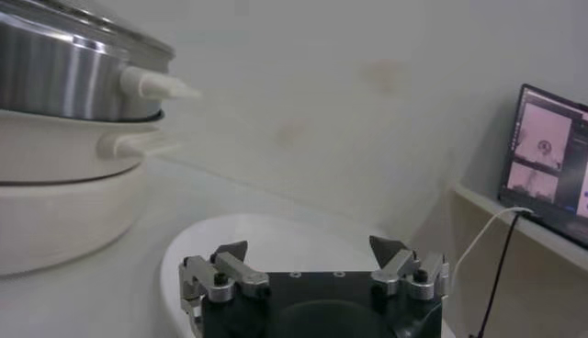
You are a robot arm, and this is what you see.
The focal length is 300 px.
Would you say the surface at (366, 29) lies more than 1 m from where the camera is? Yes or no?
No
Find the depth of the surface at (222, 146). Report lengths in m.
Approx. 0.669 m
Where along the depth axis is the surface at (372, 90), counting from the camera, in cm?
Approx. 66.2 cm
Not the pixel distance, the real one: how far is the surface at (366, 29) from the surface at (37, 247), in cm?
Approx. 64.5 cm
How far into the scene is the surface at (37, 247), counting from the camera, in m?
Approx. 0.262 m
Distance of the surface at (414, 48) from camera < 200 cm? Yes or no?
Yes
